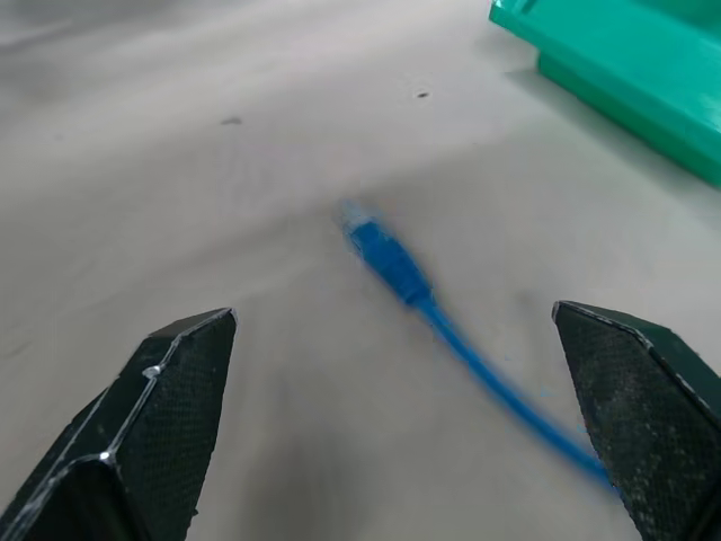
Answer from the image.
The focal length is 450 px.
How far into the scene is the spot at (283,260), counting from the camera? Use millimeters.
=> 136 mm
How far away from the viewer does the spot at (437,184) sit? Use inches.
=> 6.1 in
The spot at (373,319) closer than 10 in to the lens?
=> Yes
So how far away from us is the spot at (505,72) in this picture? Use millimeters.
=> 200 mm
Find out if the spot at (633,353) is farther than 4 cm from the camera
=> Yes
